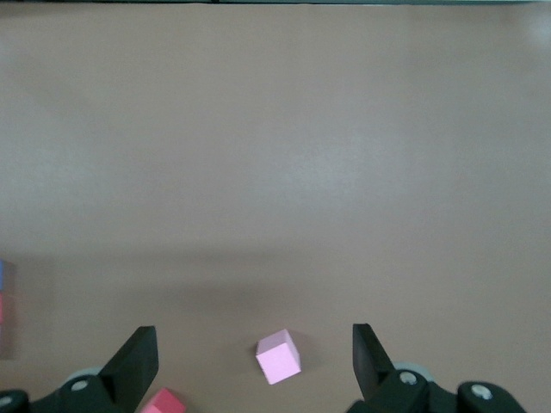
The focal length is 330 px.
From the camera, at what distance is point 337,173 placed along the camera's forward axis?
646mm

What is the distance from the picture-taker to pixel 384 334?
650 millimetres

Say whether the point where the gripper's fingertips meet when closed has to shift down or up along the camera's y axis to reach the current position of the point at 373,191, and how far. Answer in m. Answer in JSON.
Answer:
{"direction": "up", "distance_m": 0.092}

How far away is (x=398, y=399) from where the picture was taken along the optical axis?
0.309ft

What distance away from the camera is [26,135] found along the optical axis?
2.142 feet

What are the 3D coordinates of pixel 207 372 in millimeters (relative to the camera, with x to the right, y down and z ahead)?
(-138, 326, 657)

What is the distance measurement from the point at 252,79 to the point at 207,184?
0.222m

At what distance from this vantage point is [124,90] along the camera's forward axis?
649mm

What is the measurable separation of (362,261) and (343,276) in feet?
0.160

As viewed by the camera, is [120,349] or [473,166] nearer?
[120,349]

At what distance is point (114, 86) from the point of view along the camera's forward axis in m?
0.649

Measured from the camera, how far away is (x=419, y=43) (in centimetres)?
63.8

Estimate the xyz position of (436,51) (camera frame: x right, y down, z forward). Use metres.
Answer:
(0.306, -0.303, 0.638)

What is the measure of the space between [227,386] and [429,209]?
0.528m

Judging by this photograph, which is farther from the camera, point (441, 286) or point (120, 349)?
point (441, 286)

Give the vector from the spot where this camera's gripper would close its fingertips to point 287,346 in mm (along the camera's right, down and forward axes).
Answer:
(28, 187, 429)

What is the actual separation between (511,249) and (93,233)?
821mm

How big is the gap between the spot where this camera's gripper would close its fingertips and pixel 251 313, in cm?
51.2

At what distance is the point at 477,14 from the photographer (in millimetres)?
635

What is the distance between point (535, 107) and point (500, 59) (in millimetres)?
115

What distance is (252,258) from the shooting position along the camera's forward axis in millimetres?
651

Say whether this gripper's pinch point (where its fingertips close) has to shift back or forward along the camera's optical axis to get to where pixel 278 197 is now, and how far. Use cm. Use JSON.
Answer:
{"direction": "forward", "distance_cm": 48.4}

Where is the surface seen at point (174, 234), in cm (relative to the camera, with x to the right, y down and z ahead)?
(-20.2, 5.2, 65.2)

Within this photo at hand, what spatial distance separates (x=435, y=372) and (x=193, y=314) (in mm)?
490
